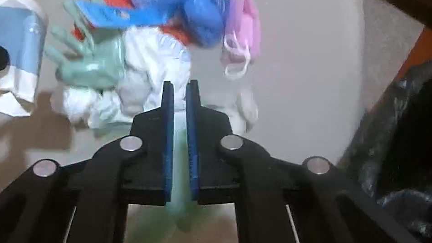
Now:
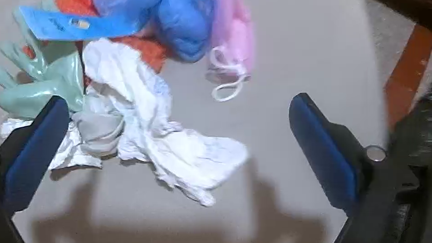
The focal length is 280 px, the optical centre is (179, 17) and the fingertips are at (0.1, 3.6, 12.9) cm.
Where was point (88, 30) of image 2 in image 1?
[129, 20]
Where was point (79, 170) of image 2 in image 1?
[120, 125]
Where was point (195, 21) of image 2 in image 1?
[213, 15]
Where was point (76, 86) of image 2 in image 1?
[119, 62]
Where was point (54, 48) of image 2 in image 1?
[102, 33]
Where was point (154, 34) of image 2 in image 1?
[180, 24]
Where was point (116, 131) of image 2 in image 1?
[149, 96]
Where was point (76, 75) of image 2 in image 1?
[119, 54]
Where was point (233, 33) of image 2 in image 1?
[242, 25]
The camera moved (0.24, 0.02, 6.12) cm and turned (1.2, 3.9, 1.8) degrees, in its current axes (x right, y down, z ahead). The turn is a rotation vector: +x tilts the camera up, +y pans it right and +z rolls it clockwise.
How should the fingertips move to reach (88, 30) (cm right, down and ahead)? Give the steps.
In image 1: (129, 20)
Lens distortion: too large to triangulate
Depth by eye ≈ 21.0 cm
Right of the camera ≈ -7.1 cm
Down from the camera ≈ 1.0 cm
From the fingertips = (right, down, depth) - fingertips = (-7.1, 1.0, 21.0) - (0.1, 3.6, 12.9) = (-7.2, -2.6, 8.1) cm
Between the fingers? no
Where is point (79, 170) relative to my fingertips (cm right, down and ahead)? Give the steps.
In image 1: (120, 125)
Lens distortion: too large to triangulate
Depth by eye ≈ 16.8 cm
Right of the camera ≈ -7.1 cm
Down from the camera ≈ 10.9 cm
From the fingertips = (right, down, depth) - fingertips = (-7.1, 10.9, 16.8) - (0.1, 3.6, 12.9) = (-7.2, 7.3, 3.9) cm
Between the fingers? no
